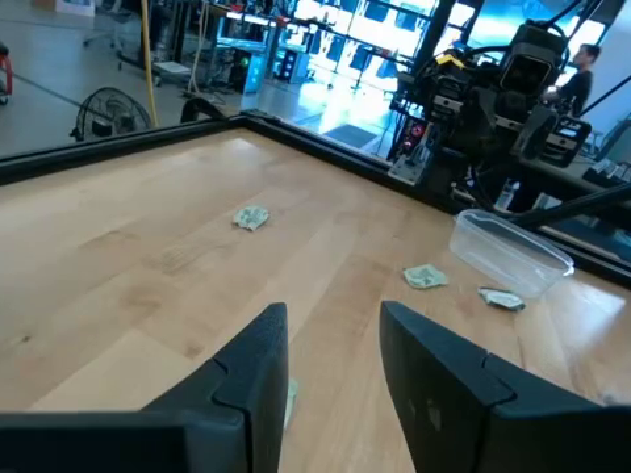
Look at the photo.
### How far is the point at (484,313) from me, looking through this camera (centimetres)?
46.0

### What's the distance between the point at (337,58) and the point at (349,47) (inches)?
5.5

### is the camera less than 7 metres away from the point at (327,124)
Yes.

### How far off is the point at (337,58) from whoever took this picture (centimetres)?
400.5

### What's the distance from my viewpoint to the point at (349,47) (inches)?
156.9

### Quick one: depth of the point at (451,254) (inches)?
22.6

